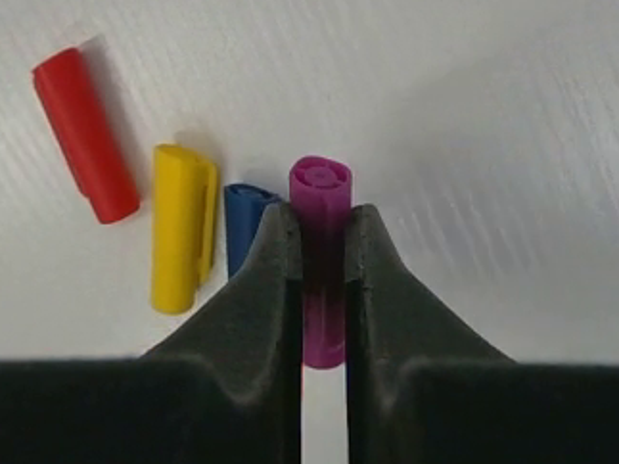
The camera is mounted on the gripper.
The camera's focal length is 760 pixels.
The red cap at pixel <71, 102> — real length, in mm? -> 41
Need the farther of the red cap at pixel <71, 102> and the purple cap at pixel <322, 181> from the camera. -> red cap
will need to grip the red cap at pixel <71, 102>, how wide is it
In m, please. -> 0.011
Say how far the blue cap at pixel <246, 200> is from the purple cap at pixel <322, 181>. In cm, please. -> 4.0
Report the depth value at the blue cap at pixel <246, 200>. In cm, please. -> 17.4
